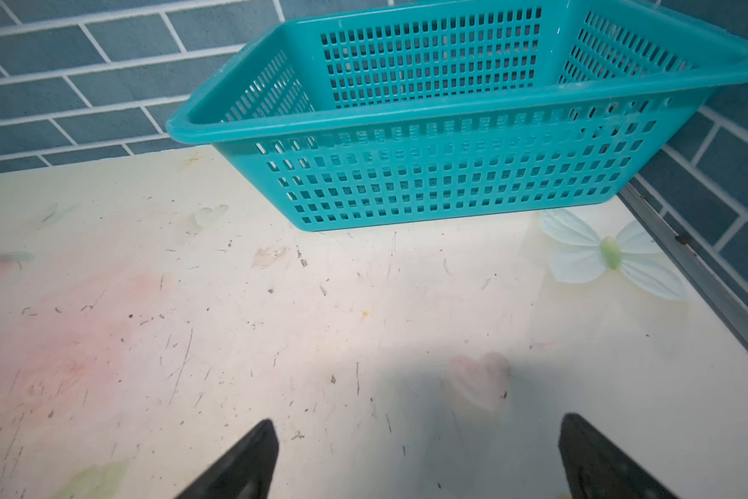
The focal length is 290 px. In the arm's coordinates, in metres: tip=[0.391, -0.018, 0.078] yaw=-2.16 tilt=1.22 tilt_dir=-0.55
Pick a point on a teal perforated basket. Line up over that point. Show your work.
Teal perforated basket: pixel (441, 177)
Where the gripper would land: (425, 468)
Gap right in the picture ≈ 0.019 m
Gap up in the picture ≈ 0.156 m
Picture right, in the arm's axes = (cos(yaw), sin(yaw)) = (cos(-2.16), sin(-2.16)) = (-0.556, -0.831)
Picture up, in the arm's axes = (-sin(yaw), cos(yaw)) = (0.831, -0.556)
Move = gap right × picture right + gap up × picture up = 0.019 × (-0.556, -0.831) + 0.156 × (0.831, -0.556) = (0.119, -0.103) m
Target = tip + move = (0.391, -0.018) + (0.119, -0.103) = (0.510, -0.121) m
Length of the move = √(0.119² + (-0.103)²) = 0.157 m
Already lined up (within 0.02 m)? 0.157 ≥ 0.02, so no
